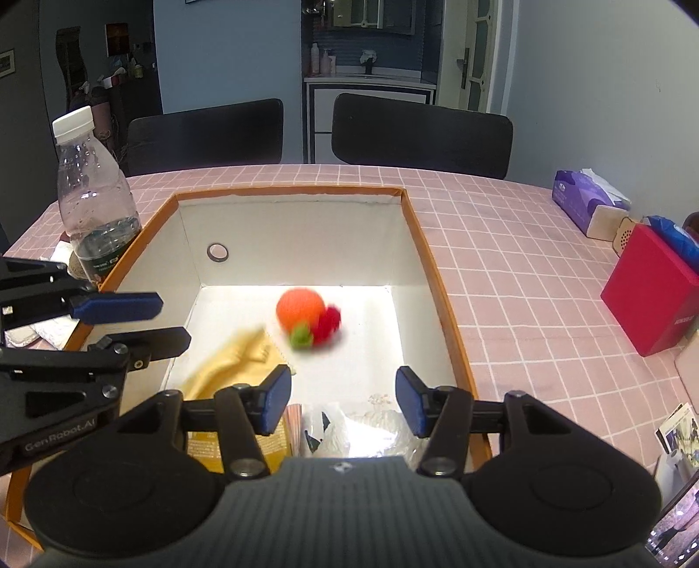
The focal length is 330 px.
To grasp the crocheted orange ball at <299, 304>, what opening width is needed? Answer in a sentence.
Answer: My estimate is 4.1 cm.
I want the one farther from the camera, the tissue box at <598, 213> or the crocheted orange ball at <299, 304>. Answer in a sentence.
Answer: The tissue box, it's more distant.
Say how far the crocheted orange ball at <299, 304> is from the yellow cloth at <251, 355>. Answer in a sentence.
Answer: I'd say 5.8 cm.
